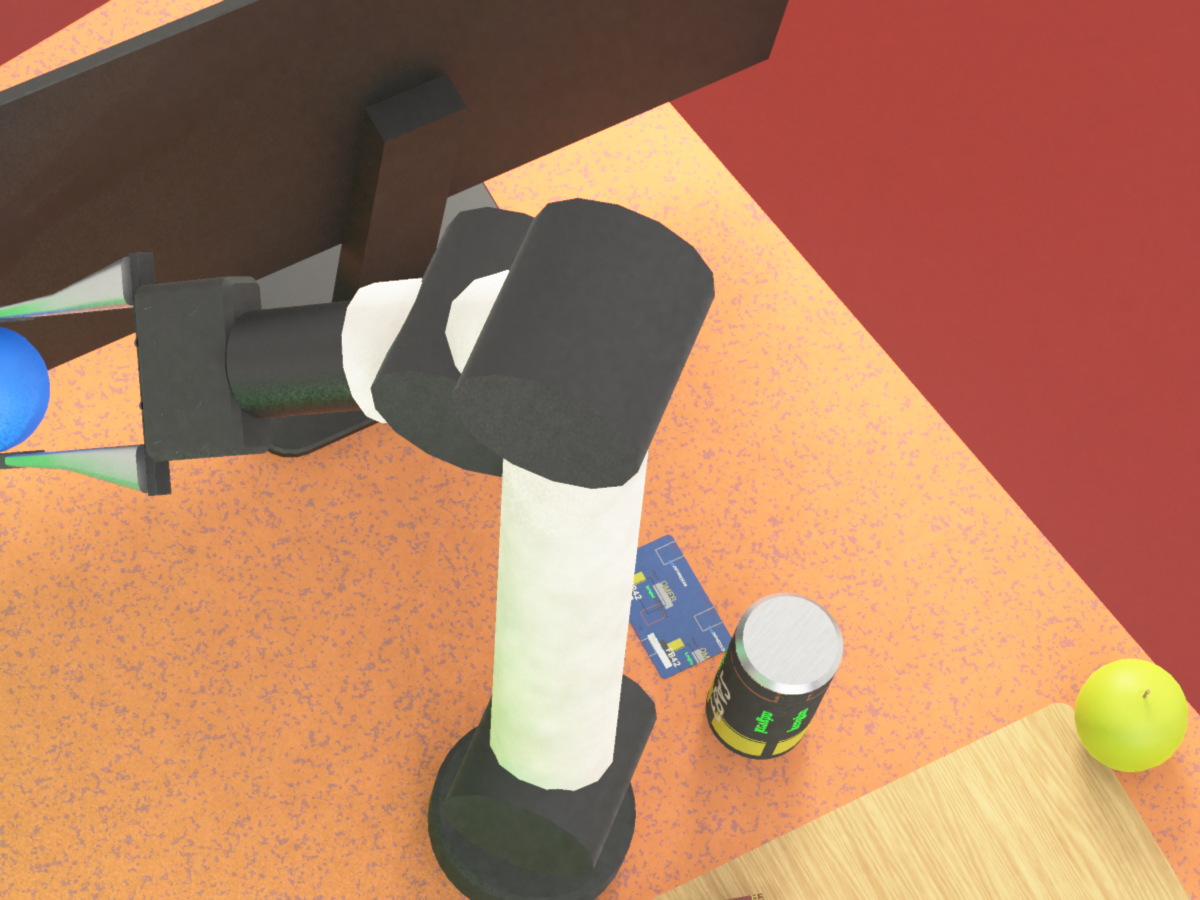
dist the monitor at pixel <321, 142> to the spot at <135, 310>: 24 cm.
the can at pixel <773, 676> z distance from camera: 248 cm.
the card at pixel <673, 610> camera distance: 262 cm.
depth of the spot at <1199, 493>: 360 cm.
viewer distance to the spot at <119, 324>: 251 cm.
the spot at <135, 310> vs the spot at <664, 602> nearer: The spot at <135, 310>.
